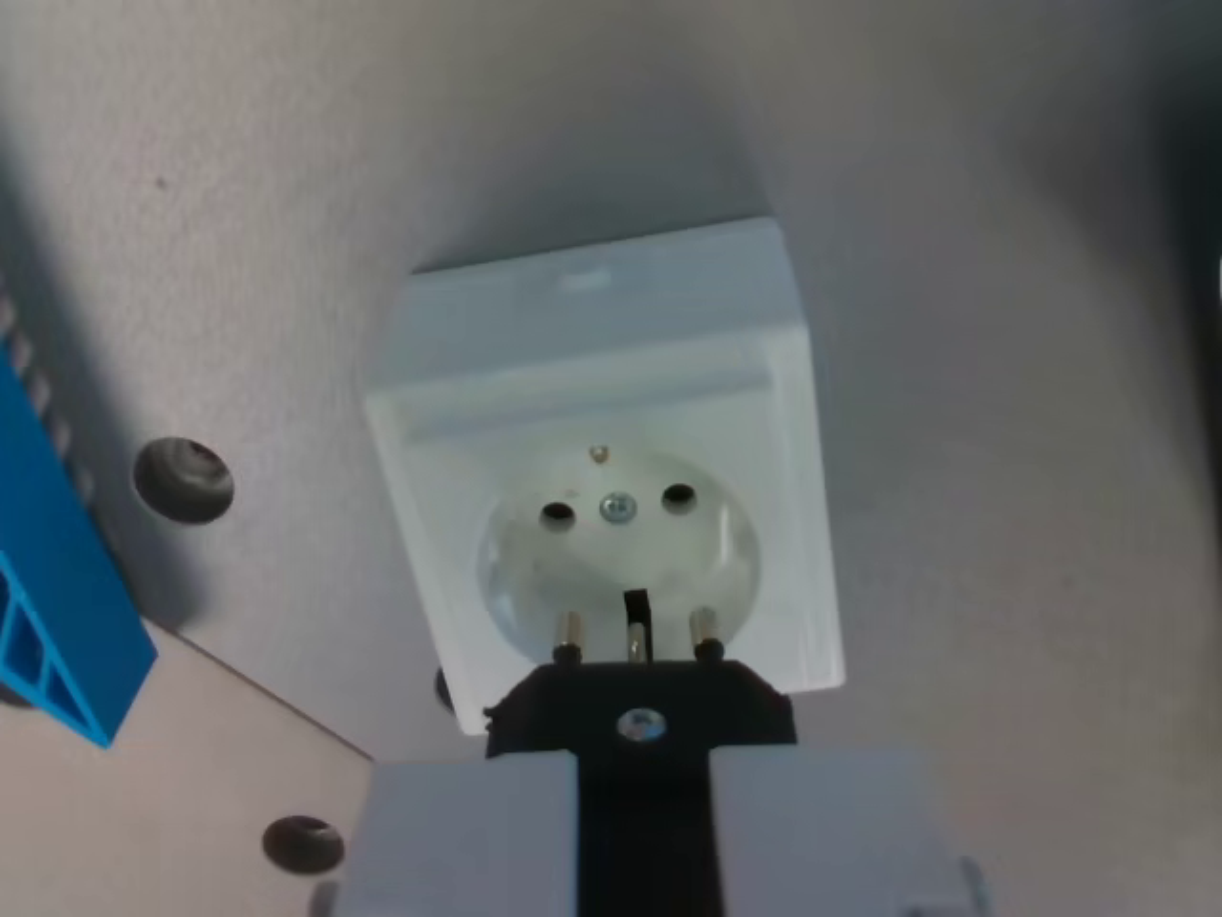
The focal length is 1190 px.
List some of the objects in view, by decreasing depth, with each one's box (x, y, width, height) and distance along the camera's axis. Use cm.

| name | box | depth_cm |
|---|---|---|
| blue plastic part | [0, 357, 157, 390] | 19.7 |
| white power socket | [365, 220, 479, 514] | 15.4 |

